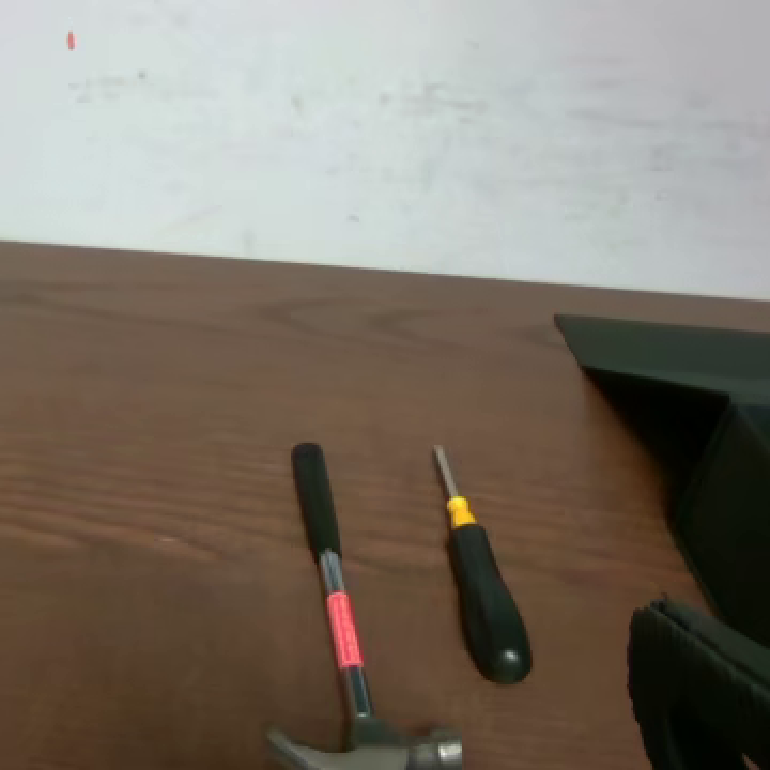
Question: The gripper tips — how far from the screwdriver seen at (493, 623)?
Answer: 210 millimetres in a straight line.

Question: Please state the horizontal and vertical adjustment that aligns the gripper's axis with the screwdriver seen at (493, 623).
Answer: It's 80 millimetres to the right and 137 millimetres down in the gripper's frame.

